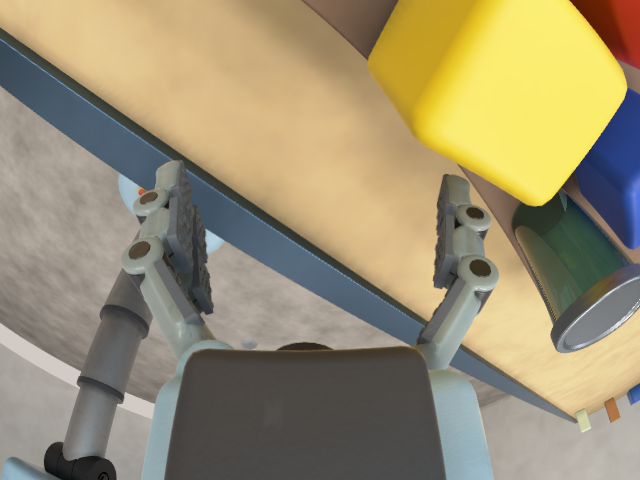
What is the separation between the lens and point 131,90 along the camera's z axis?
0.215m

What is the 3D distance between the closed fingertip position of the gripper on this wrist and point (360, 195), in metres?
0.159

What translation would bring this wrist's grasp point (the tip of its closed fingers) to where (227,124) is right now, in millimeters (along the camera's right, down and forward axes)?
(-77, -75, 100)

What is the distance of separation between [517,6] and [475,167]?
42 millimetres

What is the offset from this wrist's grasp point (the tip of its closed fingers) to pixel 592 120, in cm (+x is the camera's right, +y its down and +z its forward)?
(7.5, -0.9, -8.7)

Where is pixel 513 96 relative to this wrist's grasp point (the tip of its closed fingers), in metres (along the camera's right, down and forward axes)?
(0.046, -0.010, -0.088)

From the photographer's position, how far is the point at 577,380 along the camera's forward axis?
2.826 feet

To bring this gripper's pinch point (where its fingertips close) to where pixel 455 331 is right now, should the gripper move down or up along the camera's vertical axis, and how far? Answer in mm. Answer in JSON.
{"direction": "down", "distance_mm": 49}

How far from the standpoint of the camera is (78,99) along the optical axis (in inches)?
7.81

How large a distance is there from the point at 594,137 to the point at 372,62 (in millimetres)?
88

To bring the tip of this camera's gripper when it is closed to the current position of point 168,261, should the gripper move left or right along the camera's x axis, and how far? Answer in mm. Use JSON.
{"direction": "left", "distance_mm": 47}

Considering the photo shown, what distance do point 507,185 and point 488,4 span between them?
0.156ft

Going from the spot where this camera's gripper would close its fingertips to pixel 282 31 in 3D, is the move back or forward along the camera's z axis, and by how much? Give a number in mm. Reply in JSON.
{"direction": "forward", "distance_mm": 50}

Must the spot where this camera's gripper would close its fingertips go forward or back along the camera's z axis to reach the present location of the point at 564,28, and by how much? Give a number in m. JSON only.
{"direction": "back", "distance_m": 0.101}

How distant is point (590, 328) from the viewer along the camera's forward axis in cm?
12.6

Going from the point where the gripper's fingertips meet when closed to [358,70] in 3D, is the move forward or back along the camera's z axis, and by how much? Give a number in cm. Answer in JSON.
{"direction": "forward", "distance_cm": 7.2}

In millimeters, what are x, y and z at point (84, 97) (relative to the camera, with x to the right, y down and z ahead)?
(-207, -125, 200)

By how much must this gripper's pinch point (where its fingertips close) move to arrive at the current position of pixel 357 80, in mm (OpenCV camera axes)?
(31, -102, 77)

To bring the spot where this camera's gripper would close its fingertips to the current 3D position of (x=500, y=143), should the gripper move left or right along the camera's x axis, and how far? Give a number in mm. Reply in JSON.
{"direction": "right", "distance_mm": 45}

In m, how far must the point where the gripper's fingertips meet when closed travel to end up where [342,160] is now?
0.137
